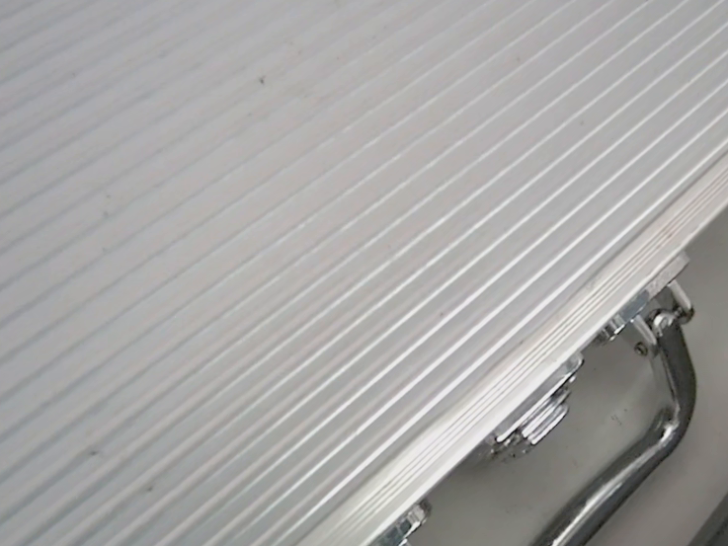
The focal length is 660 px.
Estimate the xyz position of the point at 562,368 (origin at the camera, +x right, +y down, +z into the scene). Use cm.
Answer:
(3.7, 1.7, 11.8)

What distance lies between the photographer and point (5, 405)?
0.105 meters

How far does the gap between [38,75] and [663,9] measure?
4.88 inches

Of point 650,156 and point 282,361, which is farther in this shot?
point 650,156

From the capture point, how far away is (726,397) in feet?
0.619

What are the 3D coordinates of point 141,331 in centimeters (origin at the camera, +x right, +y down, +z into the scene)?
(-3.5, 0.9, 11.1)

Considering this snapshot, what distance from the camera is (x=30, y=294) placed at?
11.0cm

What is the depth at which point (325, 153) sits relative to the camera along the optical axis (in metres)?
0.123

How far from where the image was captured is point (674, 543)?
17.6 cm

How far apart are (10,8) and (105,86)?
0.063ft

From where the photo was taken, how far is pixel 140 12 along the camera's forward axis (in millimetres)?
127

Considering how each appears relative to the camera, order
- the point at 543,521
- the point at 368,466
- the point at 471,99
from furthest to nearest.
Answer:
the point at 543,521
the point at 471,99
the point at 368,466

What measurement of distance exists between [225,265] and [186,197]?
1.3 centimetres

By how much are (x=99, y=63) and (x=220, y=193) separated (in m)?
0.029

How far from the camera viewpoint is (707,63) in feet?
0.470

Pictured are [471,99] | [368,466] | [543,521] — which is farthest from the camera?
[543,521]

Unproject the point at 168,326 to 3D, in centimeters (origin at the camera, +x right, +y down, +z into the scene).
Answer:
(-3.1, 0.9, 11.1)

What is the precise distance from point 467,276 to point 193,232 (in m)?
0.048

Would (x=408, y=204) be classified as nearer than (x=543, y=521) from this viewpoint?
Yes

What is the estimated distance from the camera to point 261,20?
0.129m

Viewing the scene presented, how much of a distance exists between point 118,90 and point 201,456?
6.0 cm

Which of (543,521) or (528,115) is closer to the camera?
(528,115)

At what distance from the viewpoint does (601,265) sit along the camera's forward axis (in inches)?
4.89
